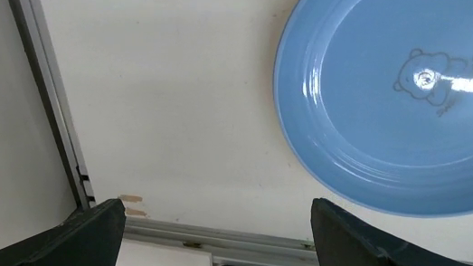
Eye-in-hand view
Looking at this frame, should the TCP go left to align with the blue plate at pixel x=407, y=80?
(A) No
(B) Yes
(A)
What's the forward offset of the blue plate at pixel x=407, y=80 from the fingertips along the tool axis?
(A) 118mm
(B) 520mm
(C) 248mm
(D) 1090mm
(A)
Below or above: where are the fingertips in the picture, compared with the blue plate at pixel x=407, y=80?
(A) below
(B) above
(A)
